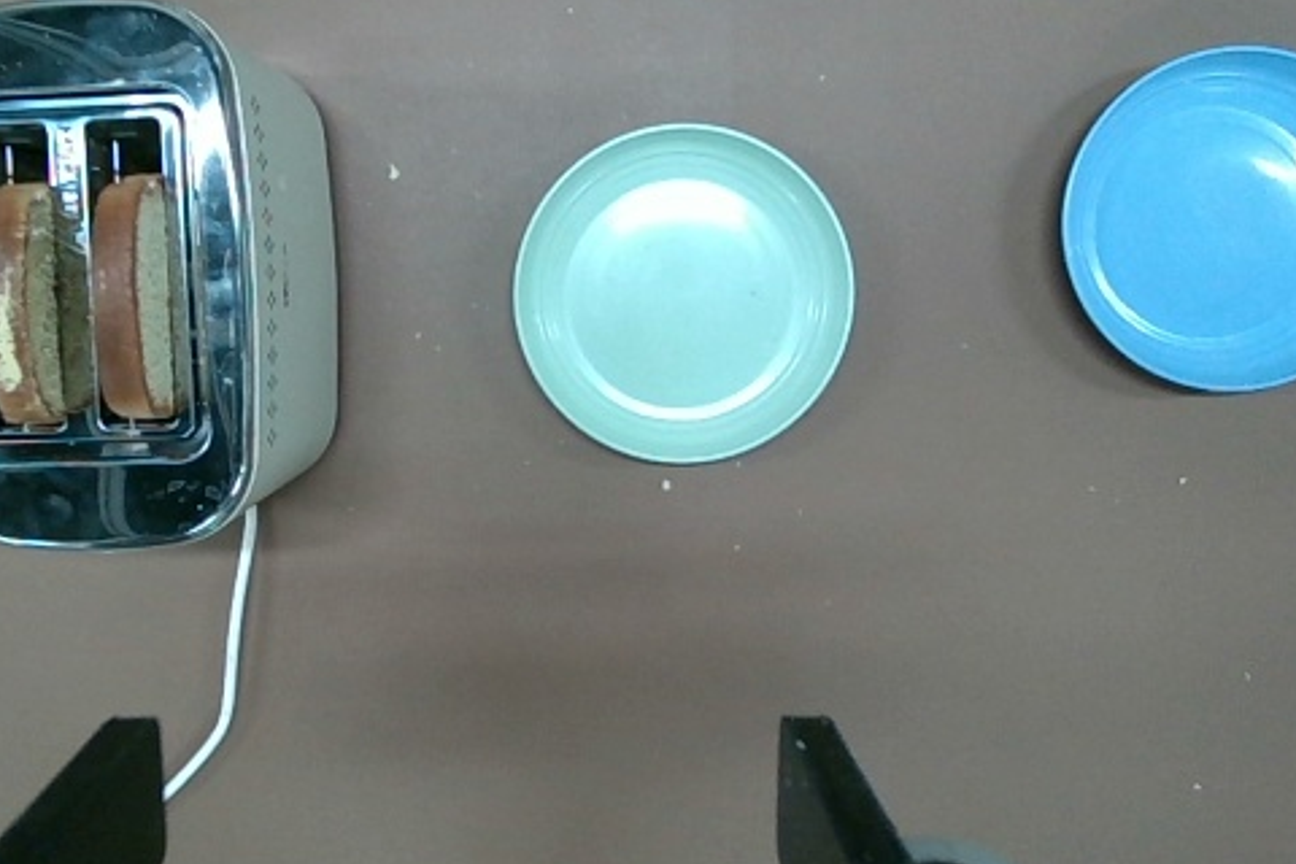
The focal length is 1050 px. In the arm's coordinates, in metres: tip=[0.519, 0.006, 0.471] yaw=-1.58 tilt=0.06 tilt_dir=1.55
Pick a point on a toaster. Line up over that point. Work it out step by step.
Toaster: at (66, 90)
Where the gripper would land: (573, 380)
Error right in the picture: about -0.215 m
Error up in the picture: about 0.152 m
Picture right, in the arm's axes = (cos(yaw), sin(yaw)) = (cos(-1.58), sin(-1.58)) = (-0.009, -1.000)
Picture up, in the arm's axes = (-sin(yaw), cos(yaw)) = (1.000, -0.009)
Move = error right * picture right + error up * picture up = -0.215 * (-0.009, -1.000) + 0.152 * (1.000, -0.009) = (0.154, 0.214) m
Goal = tip + move = (0.519, 0.006) + (0.154, 0.214) = (0.673, 0.220) m
Length of the move = sqrt(0.154^2 + 0.214^2) = 0.264 m
Lined up before the move (within 0.02 m)? 0.264 >= 0.02, so no
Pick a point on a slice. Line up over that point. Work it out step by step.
Slice: at (139, 284)
Where the gripper would land: (573, 380)
Error right in the picture: about -0.171 m
Error up in the picture: about 0.066 m
Picture right, in the arm's axes = (cos(yaw), sin(yaw)) = (cos(-1.58), sin(-1.58)) = (-0.009, -1.000)
Picture up, in the arm's axes = (-sin(yaw), cos(yaw)) = (1.000, -0.009)
Move = error right * picture right + error up * picture up = -0.171 * (-0.009, -1.000) + 0.066 * (1.000, -0.009) = (0.068, 0.170) m
Goal = tip + move = (0.519, 0.006) + (0.068, 0.170) = (0.587, 0.176) m
Length of the move = sqrt(0.068^2 + 0.170^2) = 0.183 m
Lined up before the move (within 0.02 m)? 0.183 >= 0.02, so no
